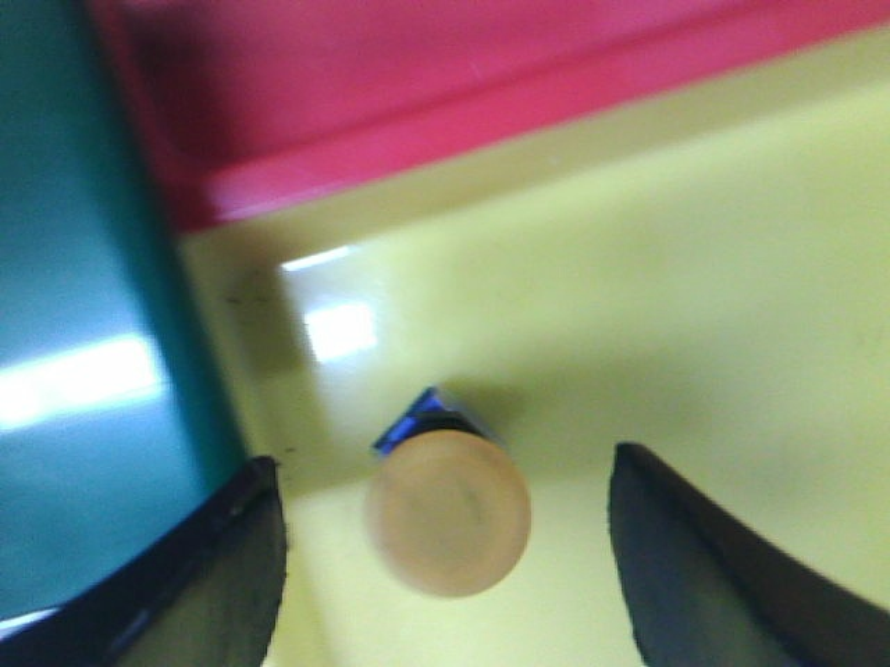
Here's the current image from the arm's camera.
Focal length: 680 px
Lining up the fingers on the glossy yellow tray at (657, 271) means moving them 6.8 centimetres to the right and 0.5 centimetres up.
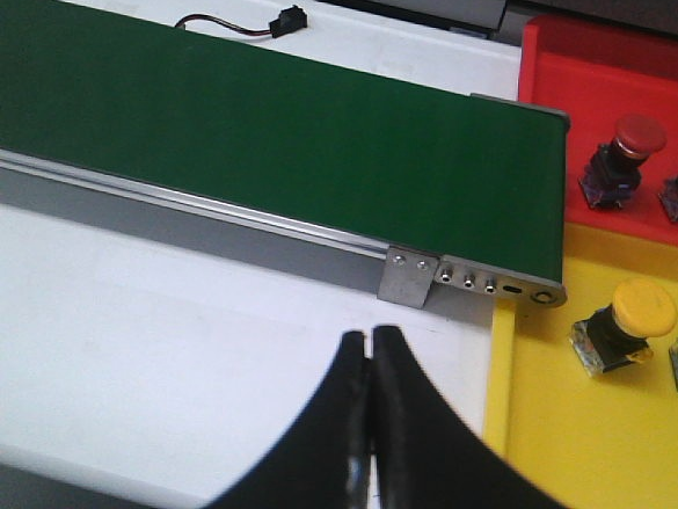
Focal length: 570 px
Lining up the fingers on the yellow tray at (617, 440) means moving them 15.3 centimetres to the right and 18.8 centimetres down.
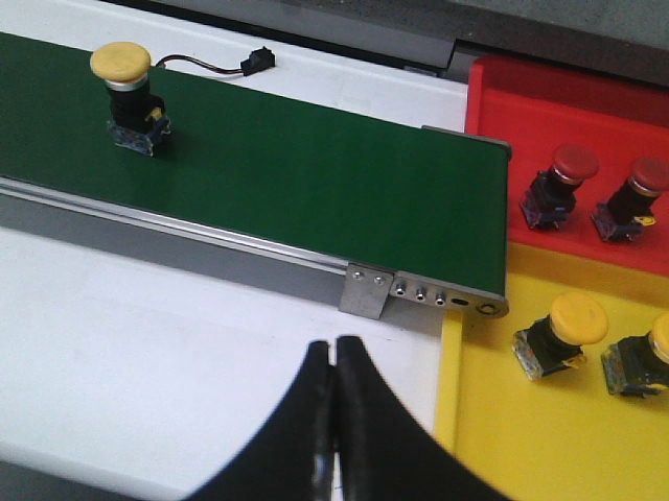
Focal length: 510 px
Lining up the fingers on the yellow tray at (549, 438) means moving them 14.8 centimetres to the right and 18.8 centimetres down.
